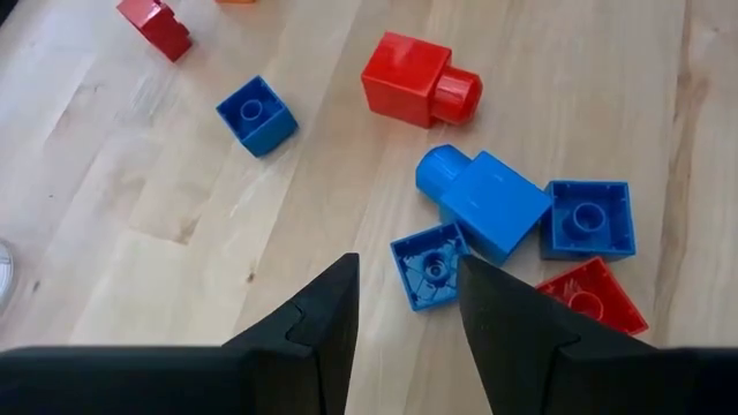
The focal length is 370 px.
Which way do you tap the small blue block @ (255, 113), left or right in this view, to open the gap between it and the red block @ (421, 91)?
Left.
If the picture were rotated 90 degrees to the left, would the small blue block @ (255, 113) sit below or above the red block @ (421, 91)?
Below.
